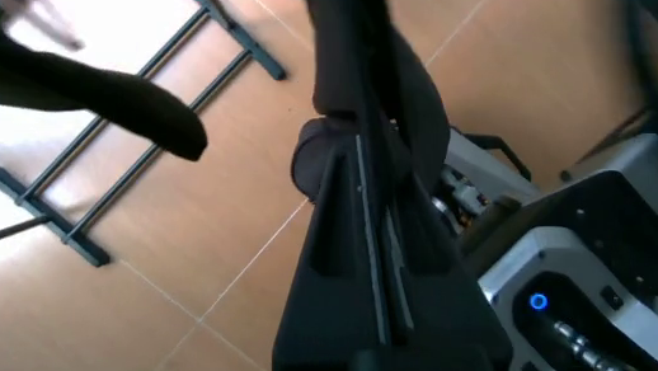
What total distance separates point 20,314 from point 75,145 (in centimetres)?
53.3

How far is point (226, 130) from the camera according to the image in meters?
1.22

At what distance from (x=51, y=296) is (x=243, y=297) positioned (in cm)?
55.9

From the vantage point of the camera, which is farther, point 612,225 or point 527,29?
point 527,29

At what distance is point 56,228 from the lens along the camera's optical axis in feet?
3.97

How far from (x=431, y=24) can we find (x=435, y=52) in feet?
0.27

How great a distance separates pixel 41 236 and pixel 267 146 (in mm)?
704

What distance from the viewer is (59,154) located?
1.18 meters

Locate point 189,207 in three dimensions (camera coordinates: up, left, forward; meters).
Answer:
(-0.065, 0.410, 1.238)

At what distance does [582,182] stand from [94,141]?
1217 mm

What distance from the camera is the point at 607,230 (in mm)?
396

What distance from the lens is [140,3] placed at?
1.16m

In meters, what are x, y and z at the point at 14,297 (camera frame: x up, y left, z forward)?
(-0.330, 0.921, 1.239)

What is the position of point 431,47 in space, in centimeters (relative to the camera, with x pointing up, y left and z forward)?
(40.9, -30.3, 121.4)

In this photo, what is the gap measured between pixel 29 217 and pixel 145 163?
36.2 centimetres

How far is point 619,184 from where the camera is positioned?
373 mm

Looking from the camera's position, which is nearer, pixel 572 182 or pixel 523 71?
pixel 572 182

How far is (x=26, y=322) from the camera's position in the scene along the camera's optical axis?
4.111 feet

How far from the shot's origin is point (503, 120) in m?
1.26

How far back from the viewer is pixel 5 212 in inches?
47.20

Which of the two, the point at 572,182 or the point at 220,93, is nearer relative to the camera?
the point at 572,182
